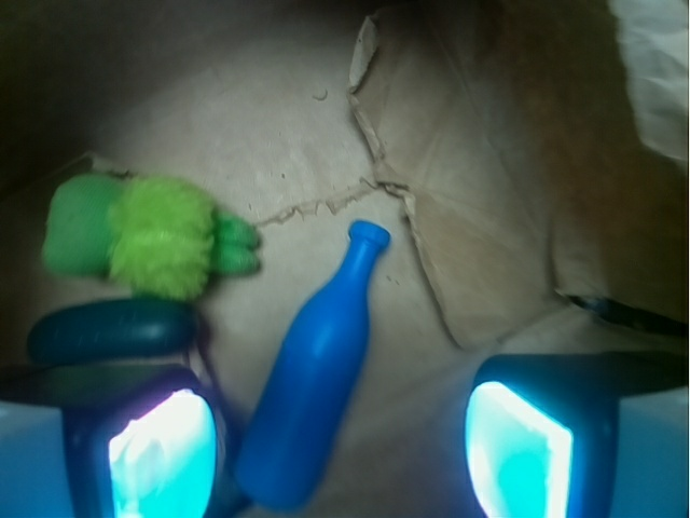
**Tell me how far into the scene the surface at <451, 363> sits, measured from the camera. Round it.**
Roughly 6 in.

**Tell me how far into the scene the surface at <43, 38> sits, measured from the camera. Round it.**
Roughly 4 in.

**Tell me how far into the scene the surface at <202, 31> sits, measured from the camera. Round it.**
Roughly 6 in.

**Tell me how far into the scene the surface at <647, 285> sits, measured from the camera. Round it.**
Roughly 4 in.

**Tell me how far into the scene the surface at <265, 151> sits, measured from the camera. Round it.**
Roughly 6 in.

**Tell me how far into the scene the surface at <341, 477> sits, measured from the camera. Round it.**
Roughly 6 in.

